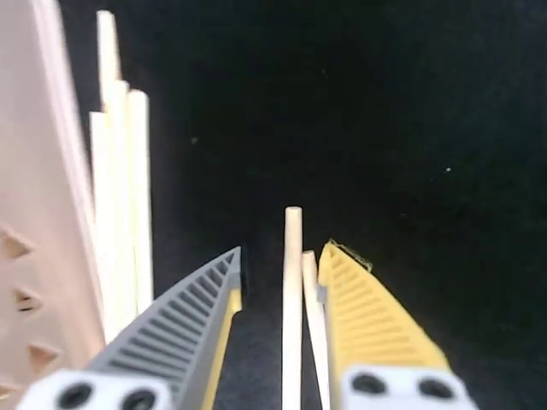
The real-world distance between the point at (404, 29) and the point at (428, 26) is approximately 0.006 m.
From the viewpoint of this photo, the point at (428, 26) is 0.107 m away.
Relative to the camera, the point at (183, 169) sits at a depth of 0.124 m.
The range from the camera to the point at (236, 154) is 0.121 m.
